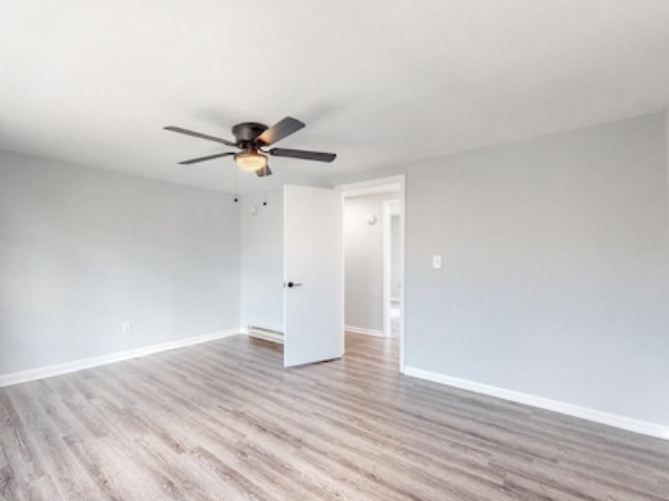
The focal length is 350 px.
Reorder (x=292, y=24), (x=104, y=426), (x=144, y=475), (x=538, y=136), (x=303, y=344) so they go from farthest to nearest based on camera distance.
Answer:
1. (x=303, y=344)
2. (x=538, y=136)
3. (x=104, y=426)
4. (x=144, y=475)
5. (x=292, y=24)

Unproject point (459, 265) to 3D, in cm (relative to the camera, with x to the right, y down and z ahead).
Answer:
(116, 15, 360)

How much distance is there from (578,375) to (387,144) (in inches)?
96.3

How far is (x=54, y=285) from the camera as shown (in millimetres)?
3381

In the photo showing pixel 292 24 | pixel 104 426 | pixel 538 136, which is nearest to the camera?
pixel 292 24

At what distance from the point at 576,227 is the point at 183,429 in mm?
3424

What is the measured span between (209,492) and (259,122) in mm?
2414

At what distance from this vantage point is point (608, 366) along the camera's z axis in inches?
117

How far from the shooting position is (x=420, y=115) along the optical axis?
2.68 metres

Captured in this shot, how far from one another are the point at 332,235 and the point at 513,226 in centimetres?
193

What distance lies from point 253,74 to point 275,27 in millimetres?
430

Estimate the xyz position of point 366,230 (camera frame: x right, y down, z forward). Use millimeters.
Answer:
(457, -315, 5811)

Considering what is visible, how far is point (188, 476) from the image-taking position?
1.94 metres

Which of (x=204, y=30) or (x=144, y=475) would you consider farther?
(x=144, y=475)

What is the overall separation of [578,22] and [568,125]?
1.49 m

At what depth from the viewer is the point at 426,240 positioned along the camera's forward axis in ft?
12.4

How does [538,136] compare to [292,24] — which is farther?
[538,136]

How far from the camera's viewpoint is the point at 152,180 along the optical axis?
4299mm

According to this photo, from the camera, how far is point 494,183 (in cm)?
343

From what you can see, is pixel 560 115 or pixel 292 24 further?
pixel 560 115

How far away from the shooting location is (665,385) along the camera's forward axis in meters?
2.80

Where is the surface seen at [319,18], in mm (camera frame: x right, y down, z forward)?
(-81, -1000, 1528)

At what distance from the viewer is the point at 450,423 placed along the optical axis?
9.26 ft
